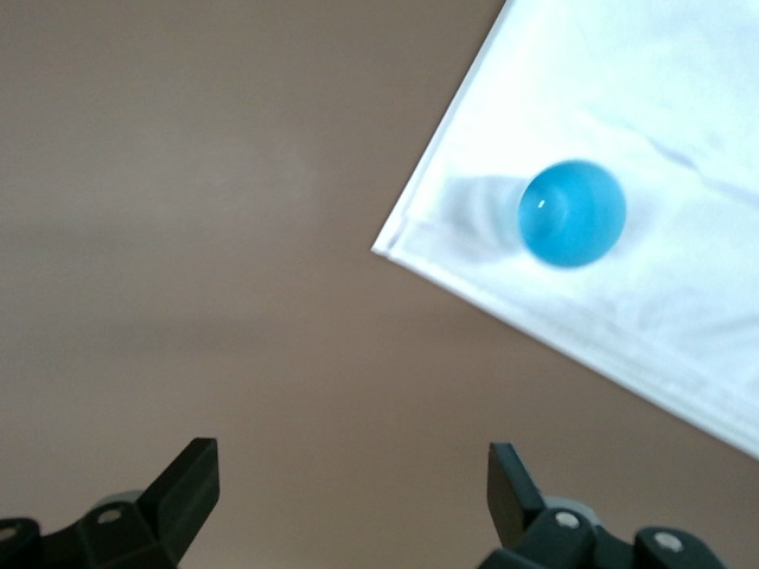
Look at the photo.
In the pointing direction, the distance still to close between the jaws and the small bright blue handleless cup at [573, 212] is 20.5 centimeters.
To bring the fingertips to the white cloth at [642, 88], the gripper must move 22.2 centimeters right, 20.8 centimeters up and 22.8 centimeters forward.
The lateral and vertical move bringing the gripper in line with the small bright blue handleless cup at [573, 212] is 15.9 centimeters right and 10.5 centimeters up.
